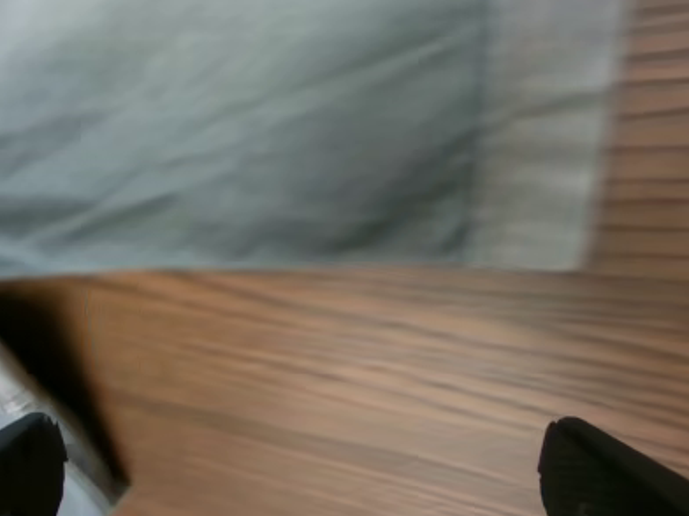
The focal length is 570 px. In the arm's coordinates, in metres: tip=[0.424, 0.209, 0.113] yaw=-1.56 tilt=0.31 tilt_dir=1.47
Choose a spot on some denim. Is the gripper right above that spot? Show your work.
Denim: pixel (183, 83)
Going straight down, the gripper lands at: (406, 214)
Gap right in the image ≈ -0.085 m
Gap up in the image ≈ 0.040 m
Image right, in the arm's axes = (cos(yaw), sin(yaw)) = (cos(-1.56), sin(-1.56)) = (0.011, -1.000)
Image up, in the arm's axes = (-sin(yaw), cos(yaw)) = (1.000, 0.011)
Move = gap right × image right + gap up × image up = -0.085 × (0.011, -1.000) + 0.040 × (1.000, 0.011) = (0.039, 0.085) m
New position = tip + move = (0.424, 0.209) + (0.039, 0.085) = (0.463, 0.294) m
Distance to move = √(0.039² + 0.085²) = 0.094 m
Lined up (within 0.02 m)? 0.094 ≥ 0.02, so no
